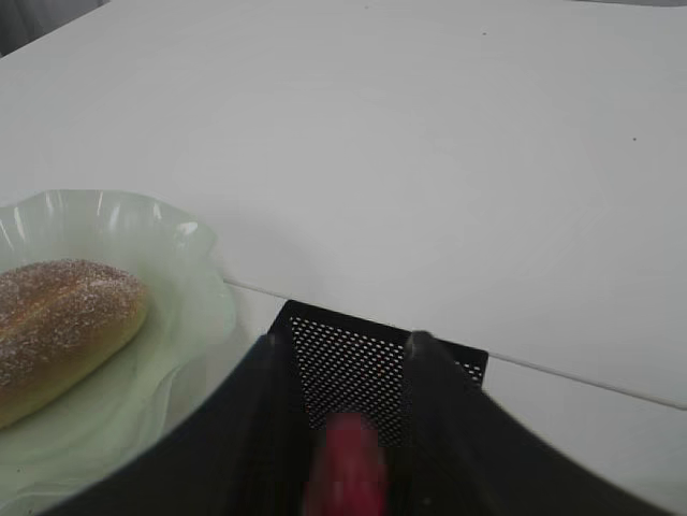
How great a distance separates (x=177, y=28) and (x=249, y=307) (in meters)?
0.522

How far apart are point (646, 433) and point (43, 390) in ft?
0.971

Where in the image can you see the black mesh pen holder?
(365, 348)

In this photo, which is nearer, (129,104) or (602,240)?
(602,240)

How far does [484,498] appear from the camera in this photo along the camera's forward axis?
6.2 cm

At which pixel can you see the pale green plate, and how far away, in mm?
(183, 312), 313 mm

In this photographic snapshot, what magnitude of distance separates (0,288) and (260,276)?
0.472 feet

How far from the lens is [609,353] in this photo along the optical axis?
0.288m

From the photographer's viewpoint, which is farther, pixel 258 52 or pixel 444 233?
pixel 258 52

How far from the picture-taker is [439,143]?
451 millimetres

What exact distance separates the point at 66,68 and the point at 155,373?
494mm

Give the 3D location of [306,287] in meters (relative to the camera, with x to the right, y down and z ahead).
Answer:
(-0.025, 0.032, 0.341)

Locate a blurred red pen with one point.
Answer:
[346, 463]

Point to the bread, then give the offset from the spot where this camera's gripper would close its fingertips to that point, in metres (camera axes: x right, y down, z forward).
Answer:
(60, 321), offset (-0.141, 0.017, 0.144)

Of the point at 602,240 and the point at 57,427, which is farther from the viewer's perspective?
the point at 602,240

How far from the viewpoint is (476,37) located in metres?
0.608

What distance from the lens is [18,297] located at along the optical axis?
264 millimetres

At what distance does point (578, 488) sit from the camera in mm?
64

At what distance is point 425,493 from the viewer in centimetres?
9.7

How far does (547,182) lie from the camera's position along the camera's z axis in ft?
1.314

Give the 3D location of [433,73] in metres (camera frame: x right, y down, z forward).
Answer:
(0.091, -0.171, 0.550)
